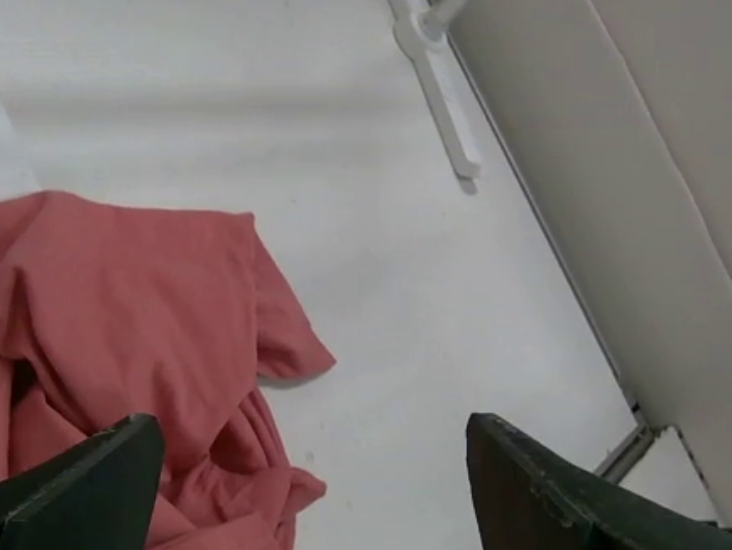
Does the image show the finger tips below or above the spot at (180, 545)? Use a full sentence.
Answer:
The finger tips appear above the spot at (180, 545) in the image.
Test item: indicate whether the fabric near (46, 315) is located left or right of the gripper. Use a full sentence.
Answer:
To reach the fabric near (46, 315), the hand has to go left.
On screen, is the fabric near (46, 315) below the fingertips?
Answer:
No.
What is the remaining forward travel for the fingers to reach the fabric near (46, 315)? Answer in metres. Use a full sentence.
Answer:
The forward distance from the fingertips along the tool axis to the fabric near (46, 315) is 0.129 metres.
